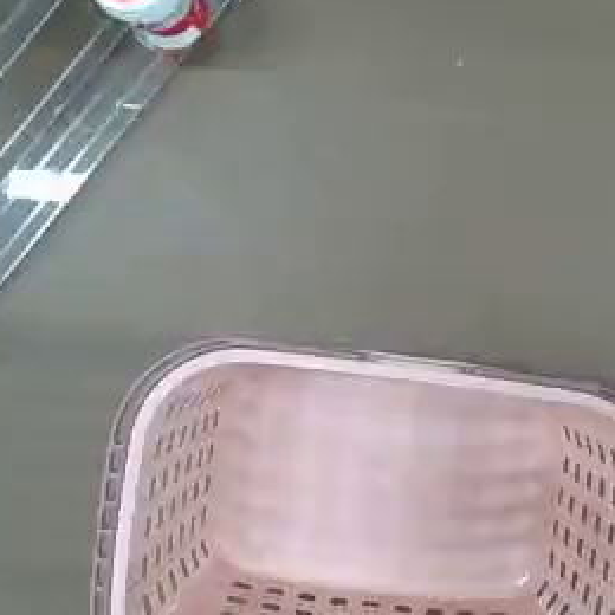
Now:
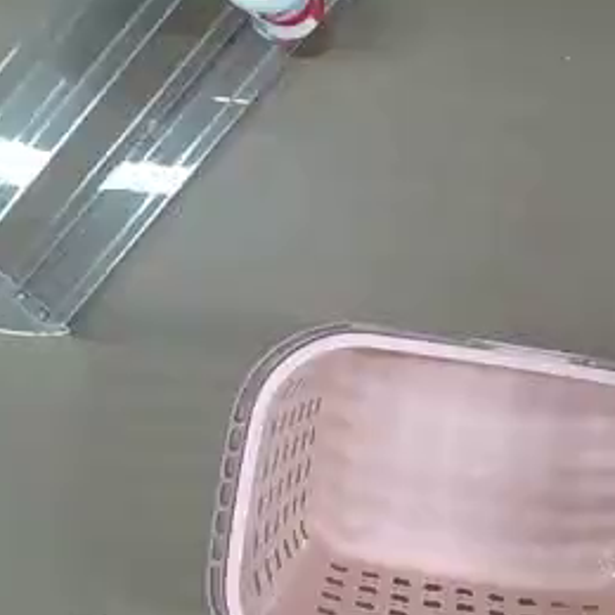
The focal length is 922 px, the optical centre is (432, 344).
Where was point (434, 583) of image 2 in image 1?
[339, 596]
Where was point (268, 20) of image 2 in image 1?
[146, 29]
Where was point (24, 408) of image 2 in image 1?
out of view
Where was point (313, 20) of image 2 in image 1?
[196, 29]
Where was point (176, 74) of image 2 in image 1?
[59, 86]
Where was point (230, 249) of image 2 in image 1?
[122, 264]
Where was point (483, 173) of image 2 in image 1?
[378, 181]
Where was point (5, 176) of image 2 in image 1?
out of view
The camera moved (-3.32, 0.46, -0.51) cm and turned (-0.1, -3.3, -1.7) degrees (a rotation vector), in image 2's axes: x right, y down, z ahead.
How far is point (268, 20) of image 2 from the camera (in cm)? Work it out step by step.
Match in image 1: (146, 29)
Lens distortion: small
With the camera's turn undone = (146, 29) rotated by (0.1, 3.3, 1.7) degrees = (212, 25)
Shift in x = 212 - 268 = -56 px
Pixels from centre = 212 - 432 = -220 px
Depth = (focal length · move right - pixels from centre · move ahead) / shift = (922 · (-3.32) - (-220) · (-0.51)) / (-56) = (-3061.04 - 112.2) / (-56) = -3173.24 / (-56) = 56.7 cm
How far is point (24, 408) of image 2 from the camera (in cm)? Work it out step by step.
Match in image 1: out of view, so can't triangulate
Estimated depth ≈ 65.5 cm
